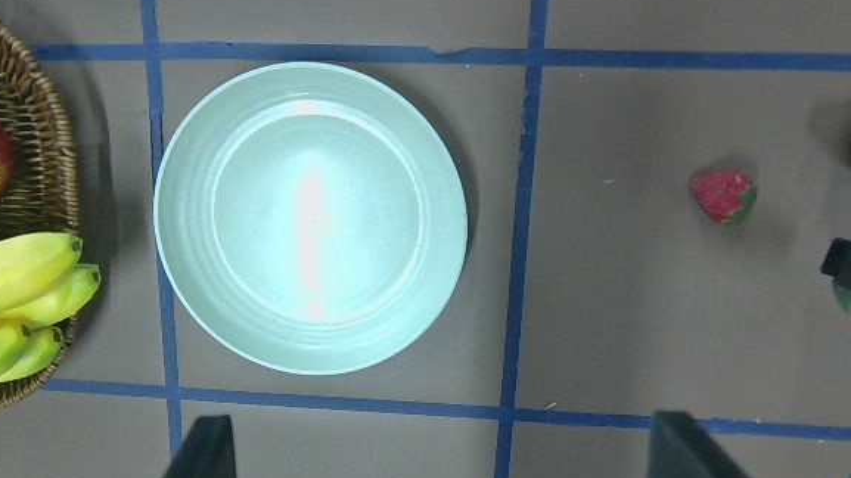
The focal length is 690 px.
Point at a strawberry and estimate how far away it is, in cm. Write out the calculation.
Pixel: (724, 194)
Edge pixels: (724, 170), (724, 223)
Apparent size = 223 − 170 = 53 px
Real size ≈ 3.1 cm
Distance from the camera = focal length × real size / apparent size = 690 × 3.1 / 53 = 40.4 cm
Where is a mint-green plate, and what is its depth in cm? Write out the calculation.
Pixel: (311, 216)
Edge pixels: (155, 218), (465, 218)
Apparent size = 465 − 155 = 310 px
Real size ≈ 19.5 cm
Distance from the camera = focal length × real size / apparent size = 690 × 19.5 / 310 = 43.4 cm
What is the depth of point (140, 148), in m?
0.452
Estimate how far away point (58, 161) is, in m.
0.435
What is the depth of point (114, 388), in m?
0.500
